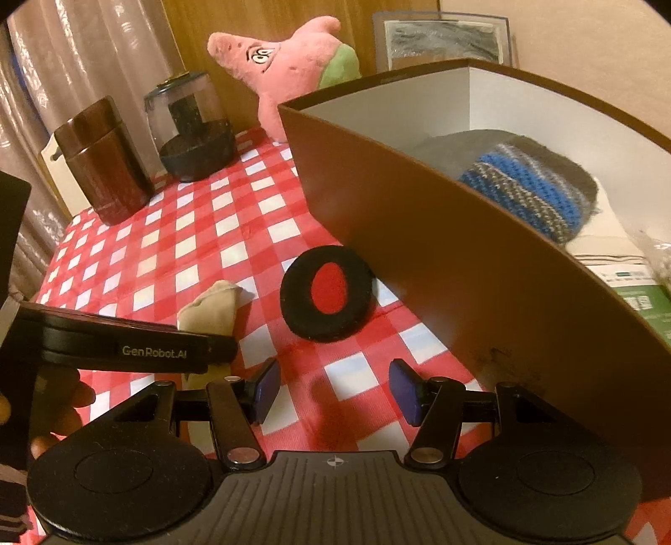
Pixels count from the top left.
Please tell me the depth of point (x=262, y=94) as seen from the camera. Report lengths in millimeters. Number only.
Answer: 393
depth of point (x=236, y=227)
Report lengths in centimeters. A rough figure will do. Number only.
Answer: 32
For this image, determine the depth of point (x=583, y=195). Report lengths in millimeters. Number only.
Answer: 163
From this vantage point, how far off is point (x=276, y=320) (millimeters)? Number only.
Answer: 233
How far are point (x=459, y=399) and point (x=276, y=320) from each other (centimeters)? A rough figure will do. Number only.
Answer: 17
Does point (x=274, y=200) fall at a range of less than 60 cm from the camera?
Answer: Yep.
